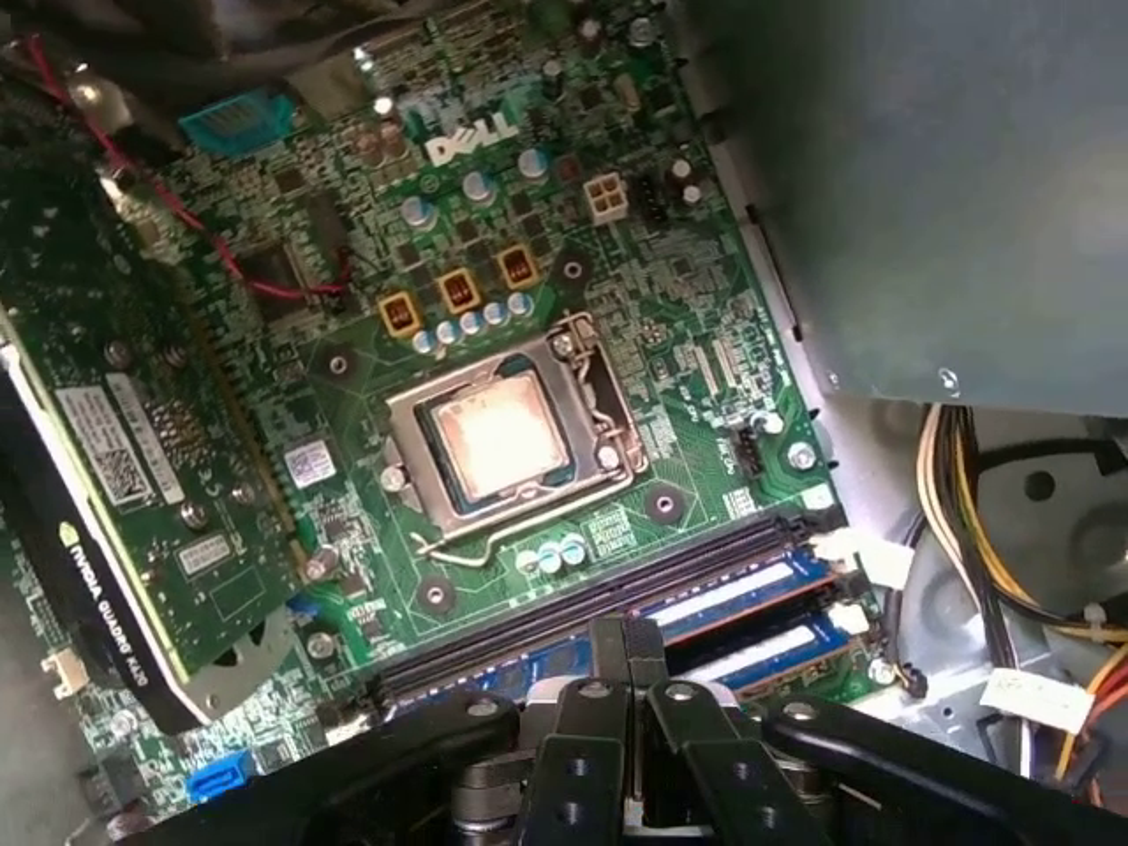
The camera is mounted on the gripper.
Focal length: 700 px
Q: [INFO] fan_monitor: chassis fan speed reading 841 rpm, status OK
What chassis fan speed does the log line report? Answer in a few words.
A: 841 rpm
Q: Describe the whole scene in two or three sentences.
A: The photo looks down into an open computer case with a green circuit board, an uncovered processor in the middle and blue memory modules below it. A graphics card sits on the left, while a large grey metal surface and bundles of coloured wires are on the right. Black gripper jaws reach in from the bottom edge.
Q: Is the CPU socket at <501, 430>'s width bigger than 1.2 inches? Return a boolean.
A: true
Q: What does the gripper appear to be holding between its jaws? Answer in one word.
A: Nothing
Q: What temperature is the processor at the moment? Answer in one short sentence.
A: The photo can't show the processor's temperature.
